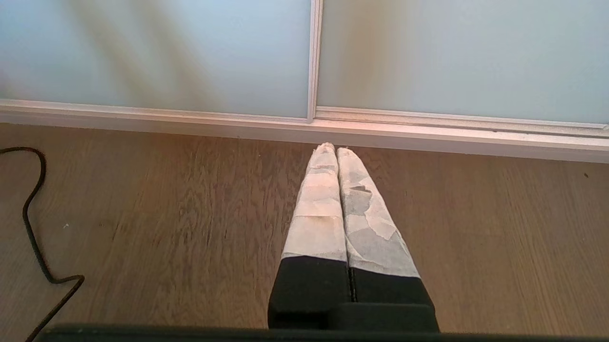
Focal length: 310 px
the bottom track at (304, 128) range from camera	30.7 inches
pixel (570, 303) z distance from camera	26.4 inches
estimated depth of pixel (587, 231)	29.2 inches
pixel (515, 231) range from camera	29.0 inches
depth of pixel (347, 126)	30.1 inches
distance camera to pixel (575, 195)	30.8 inches
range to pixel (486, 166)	31.8 inches
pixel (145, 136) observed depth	32.5 inches
